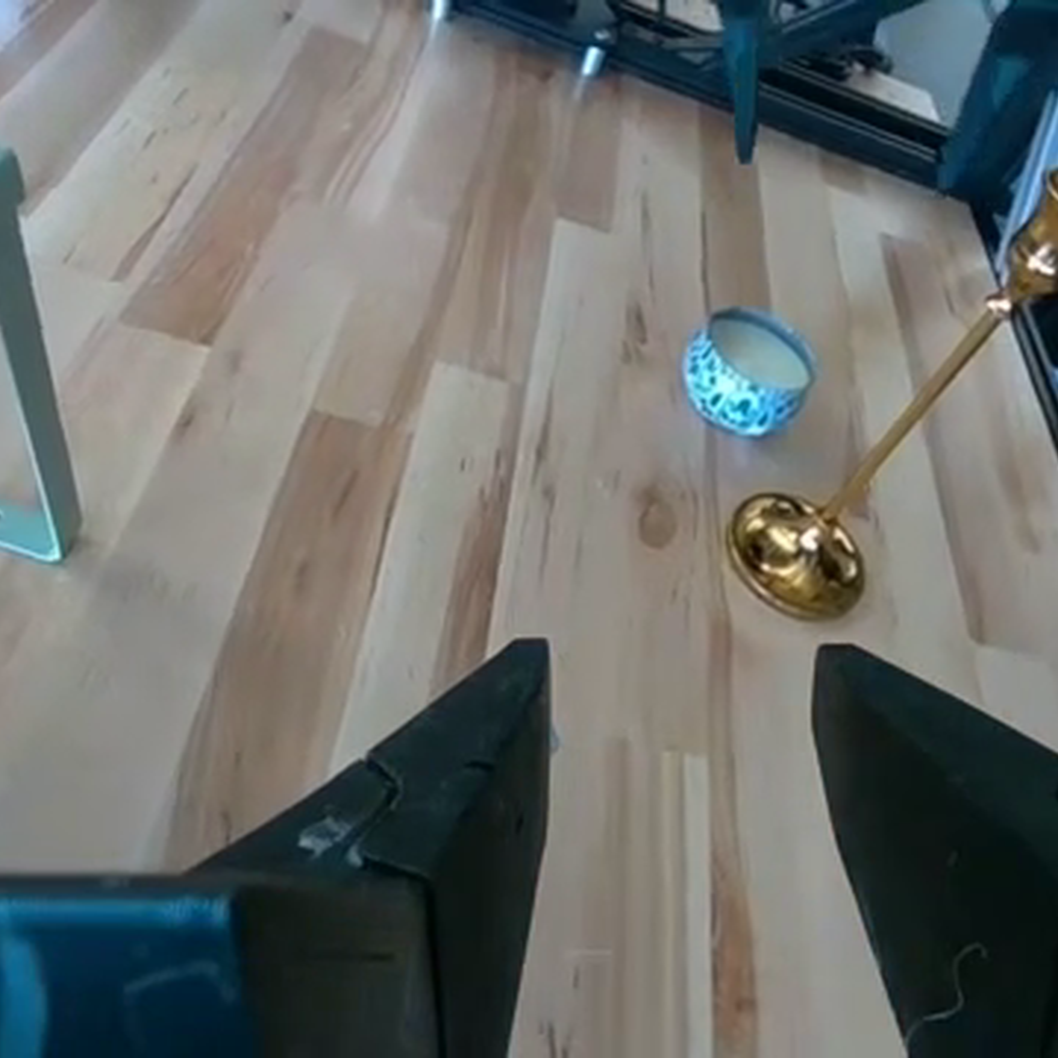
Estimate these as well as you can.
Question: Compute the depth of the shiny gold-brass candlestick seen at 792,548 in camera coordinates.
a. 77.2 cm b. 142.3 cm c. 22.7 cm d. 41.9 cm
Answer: d.

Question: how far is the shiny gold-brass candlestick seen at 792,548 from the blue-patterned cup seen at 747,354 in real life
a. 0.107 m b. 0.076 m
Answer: a.

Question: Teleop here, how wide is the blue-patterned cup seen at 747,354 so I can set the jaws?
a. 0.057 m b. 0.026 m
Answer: a.

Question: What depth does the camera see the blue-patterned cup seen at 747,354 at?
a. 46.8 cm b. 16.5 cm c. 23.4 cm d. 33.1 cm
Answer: a.

